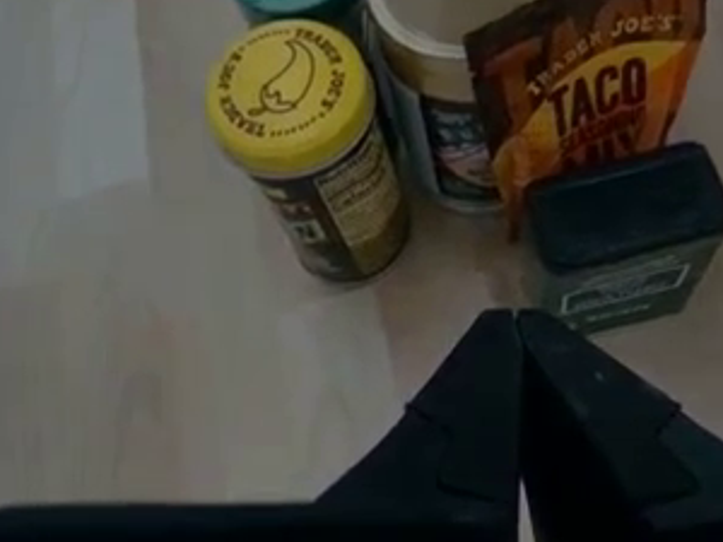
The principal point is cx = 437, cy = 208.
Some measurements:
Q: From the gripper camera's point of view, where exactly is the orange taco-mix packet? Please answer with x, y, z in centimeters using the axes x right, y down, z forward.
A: (4.4, -4.5, 23.9)
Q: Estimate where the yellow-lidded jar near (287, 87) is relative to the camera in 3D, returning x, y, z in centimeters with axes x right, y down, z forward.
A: (-4.5, -3.5, 22.7)
